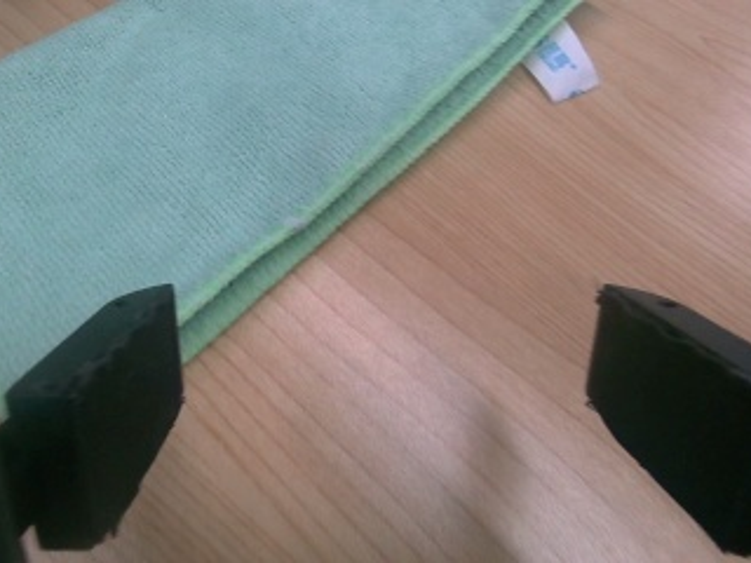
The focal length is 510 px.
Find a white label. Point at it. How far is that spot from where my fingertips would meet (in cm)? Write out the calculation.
Where the fingertips would meet: at (379, 310), depth ≈ 11.2 cm
White label: at (559, 64), depth ≈ 18.2 cm
Ahead = object depth - fingertip depth = 18.2 - 11.2 = 7.0 cm
Right of the fingertips ≈ 7.0 cm
Down from the fingertips ≈ -8.4 cm
Straight-line distance = sqrt(ahead^2 + right^2 + down^2) = sqrt(7.0^2 + 7.0^2 + (-8.4)^2) = 13.0 cm
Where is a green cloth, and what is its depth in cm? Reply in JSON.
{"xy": [156, 153], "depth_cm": 16.3}
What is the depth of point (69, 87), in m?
0.17
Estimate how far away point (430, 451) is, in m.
0.13
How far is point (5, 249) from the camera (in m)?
0.15
